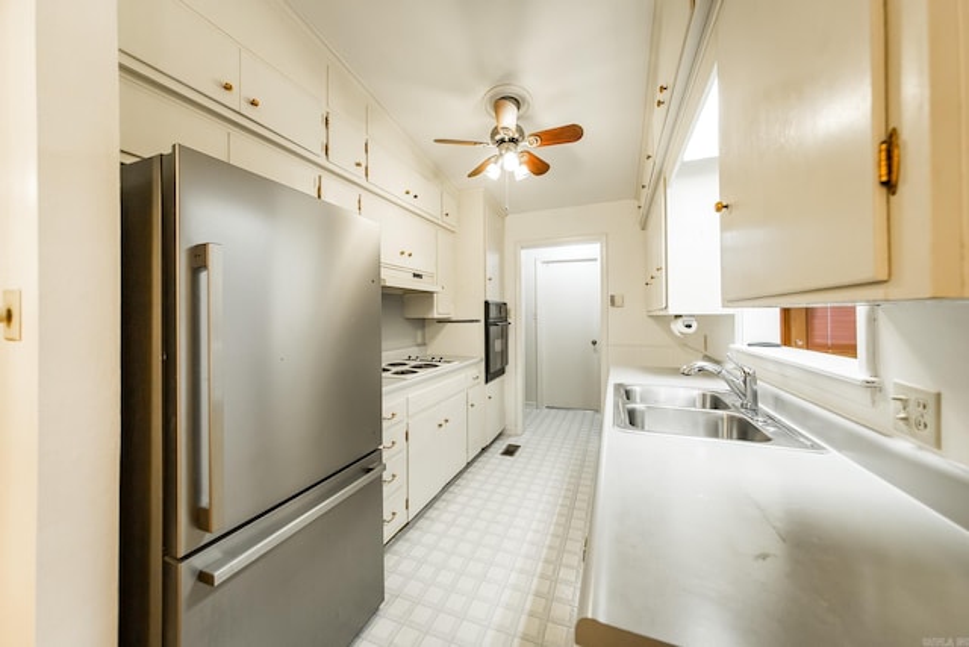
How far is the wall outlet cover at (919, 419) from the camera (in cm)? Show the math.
Opposite edges: (893, 382), (940, 449)
Real size ≈ 16.6 cm
Size in pixels = √((940 − 893)² + (449 − 382)²) = 82 px
Focal length ≈ 340 px
Depth = focal length × real size / size in pixels = 340 × 16.6 / 82 = 68.8 cm
